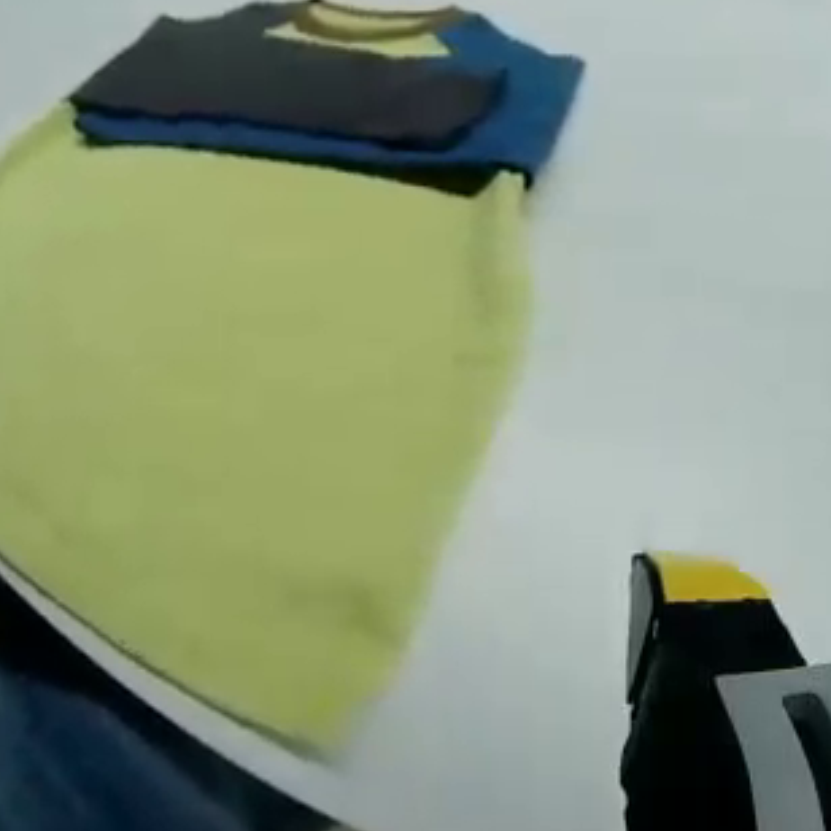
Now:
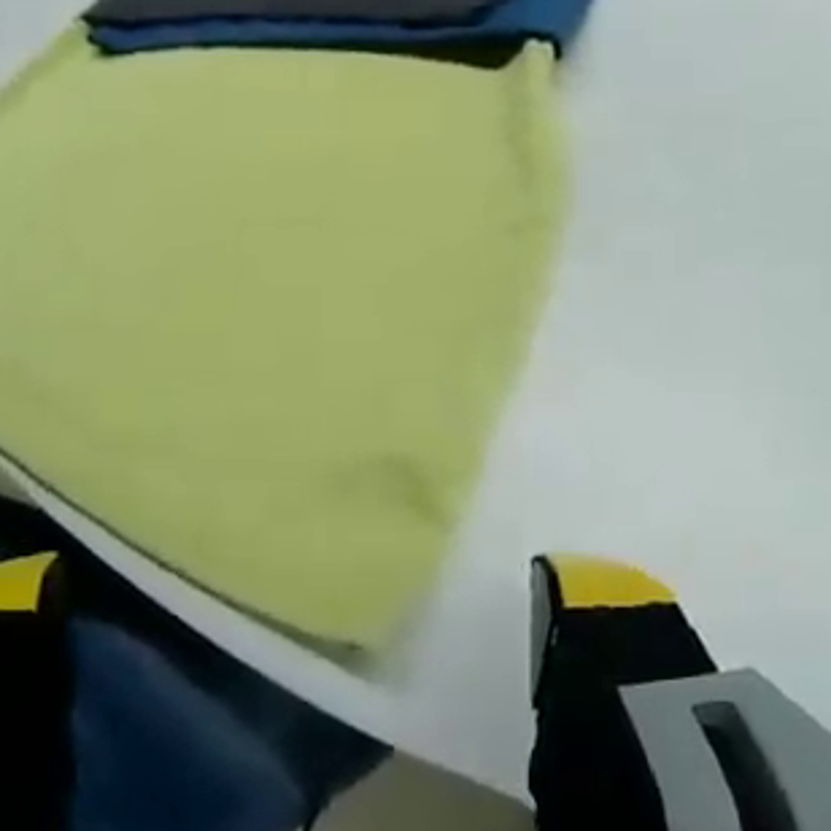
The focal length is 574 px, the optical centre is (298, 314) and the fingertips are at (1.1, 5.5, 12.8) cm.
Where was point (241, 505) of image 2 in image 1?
[205, 611]
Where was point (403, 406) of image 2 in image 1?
[359, 533]
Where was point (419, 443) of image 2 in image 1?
[373, 566]
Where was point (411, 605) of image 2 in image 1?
[360, 708]
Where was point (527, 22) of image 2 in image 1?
[501, 150]
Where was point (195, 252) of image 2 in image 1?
[169, 370]
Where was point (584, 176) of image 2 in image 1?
[543, 313]
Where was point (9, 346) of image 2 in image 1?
out of view
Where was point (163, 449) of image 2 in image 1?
[132, 552]
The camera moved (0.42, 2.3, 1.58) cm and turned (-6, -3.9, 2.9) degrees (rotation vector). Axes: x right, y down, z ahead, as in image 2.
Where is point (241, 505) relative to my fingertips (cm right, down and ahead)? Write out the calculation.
In image 1: (205, 611)
Lens distortion: too large to triangulate
Depth by eye ≈ 15.5 cm
Right of the camera ≈ -1.6 cm
Down from the camera ≈ 5.4 cm
From the fingertips = (right, down, depth) − fingertips = (-1.6, 5.4, 15.5) − (1.1, 5.5, 12.8) = (-2.7, -0.1, 2.7) cm
Is that point where the fingertips would close? no
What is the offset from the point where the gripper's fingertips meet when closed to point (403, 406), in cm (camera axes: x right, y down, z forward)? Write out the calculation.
In image 1: (359, 533)
Lens distortion: too large to triangulate
Depth by eye ≈ 16.0 cm
Right of the camera = (x − centre x) × depth ÷ focal length = (403 − 298) × 16.0 ÷ 574 = 2.9 cm
Down from the camera = (y − centre y) × depth ÷ focal length = (406 − 314) × 16.0 ÷ 574 = 2.6 cm
From the fingertips = (right, down, depth) − fingertips = (2.9, 2.6, 16.0) − (1.1, 5.5, 12.8) = (1.8, -2.9, 3.2) cm
Is that point where the fingertips would close? no
